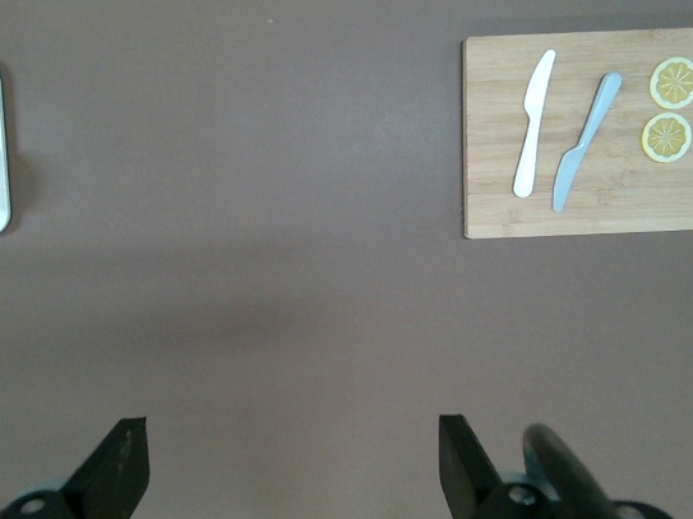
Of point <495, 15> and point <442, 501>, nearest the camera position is point <495, 15>.
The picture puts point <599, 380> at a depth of 66.4 cm.
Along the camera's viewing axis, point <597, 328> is 65.2 cm out.
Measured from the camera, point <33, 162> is 58.5 cm away.
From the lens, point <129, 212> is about 60.0 cm away.
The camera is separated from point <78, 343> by 62.4 cm.
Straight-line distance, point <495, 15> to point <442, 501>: 62.9 cm.
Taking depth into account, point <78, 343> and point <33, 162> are 23.5 cm apart.
